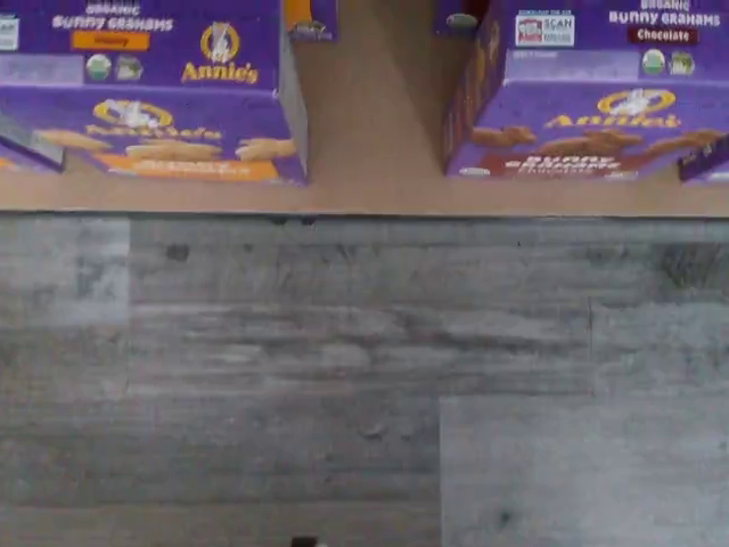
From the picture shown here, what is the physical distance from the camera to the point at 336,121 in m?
0.493

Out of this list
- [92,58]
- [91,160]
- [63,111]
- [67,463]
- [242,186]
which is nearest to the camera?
[92,58]

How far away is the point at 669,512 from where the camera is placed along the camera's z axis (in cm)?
55.3

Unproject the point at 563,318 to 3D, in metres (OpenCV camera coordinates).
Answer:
(0.154, 0.026, 0.560)

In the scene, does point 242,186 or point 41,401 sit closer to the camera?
point 242,186

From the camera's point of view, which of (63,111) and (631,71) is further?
(63,111)

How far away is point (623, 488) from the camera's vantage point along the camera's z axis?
55.3cm

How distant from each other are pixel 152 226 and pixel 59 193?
84mm

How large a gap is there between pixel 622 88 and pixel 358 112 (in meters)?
0.231

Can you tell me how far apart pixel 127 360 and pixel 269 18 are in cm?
34.6

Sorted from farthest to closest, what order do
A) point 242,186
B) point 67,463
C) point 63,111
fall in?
point 67,463, point 242,186, point 63,111

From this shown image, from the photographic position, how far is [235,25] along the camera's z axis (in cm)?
28.8

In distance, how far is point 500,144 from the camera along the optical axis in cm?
39.4

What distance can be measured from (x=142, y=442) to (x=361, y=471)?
0.571 feet

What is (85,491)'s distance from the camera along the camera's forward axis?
1.775 ft

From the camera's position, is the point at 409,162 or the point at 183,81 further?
the point at 409,162

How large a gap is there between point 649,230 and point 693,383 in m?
0.128

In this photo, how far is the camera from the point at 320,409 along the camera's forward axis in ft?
1.803

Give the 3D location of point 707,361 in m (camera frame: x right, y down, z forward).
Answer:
(0.270, 0.061, 0.561)

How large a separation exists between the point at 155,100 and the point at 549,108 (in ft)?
0.594

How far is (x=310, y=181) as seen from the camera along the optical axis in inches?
19.33

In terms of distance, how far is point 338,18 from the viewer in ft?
1.631

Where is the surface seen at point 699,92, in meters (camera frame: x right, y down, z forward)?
(0.144, -0.085, 0.305)
